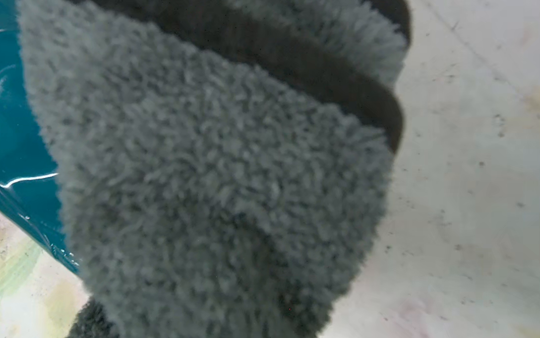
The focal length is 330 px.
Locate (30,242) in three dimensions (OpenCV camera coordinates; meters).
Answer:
(-0.171, 0.049, 0.220)

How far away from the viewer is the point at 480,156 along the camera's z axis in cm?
19.3

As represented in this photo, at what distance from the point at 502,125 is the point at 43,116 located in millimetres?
210

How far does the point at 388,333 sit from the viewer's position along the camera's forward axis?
0.200 meters

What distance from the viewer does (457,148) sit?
0.636 ft

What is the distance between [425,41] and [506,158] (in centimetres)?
6.9

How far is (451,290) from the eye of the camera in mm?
197

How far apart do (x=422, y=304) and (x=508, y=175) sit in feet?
0.247

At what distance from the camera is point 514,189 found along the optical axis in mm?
192

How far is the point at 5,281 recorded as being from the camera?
0.223m

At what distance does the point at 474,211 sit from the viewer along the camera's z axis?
194 millimetres

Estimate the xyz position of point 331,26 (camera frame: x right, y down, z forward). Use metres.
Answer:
(0.011, -0.025, 0.063)

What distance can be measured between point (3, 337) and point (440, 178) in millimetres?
298

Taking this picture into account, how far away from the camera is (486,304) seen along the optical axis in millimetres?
195

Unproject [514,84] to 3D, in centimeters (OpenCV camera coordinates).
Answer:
(12.4, -4.3, 19.1)

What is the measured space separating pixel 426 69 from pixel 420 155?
0.044m

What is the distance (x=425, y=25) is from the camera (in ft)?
0.634
